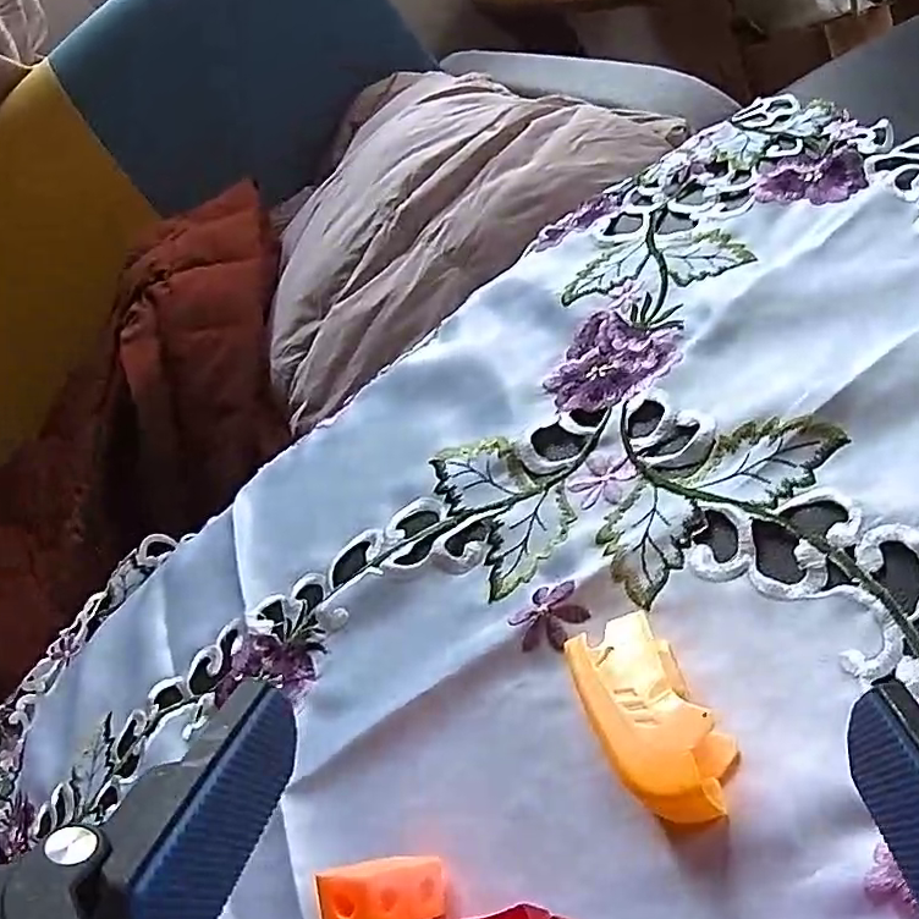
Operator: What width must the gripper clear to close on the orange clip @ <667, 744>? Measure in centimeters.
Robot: 2.8 centimeters
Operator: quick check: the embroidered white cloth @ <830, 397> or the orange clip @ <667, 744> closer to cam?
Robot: It looks like the orange clip is nearer.
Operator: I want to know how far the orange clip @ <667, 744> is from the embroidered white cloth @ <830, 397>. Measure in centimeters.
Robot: Around 14.4 centimeters, point to point.
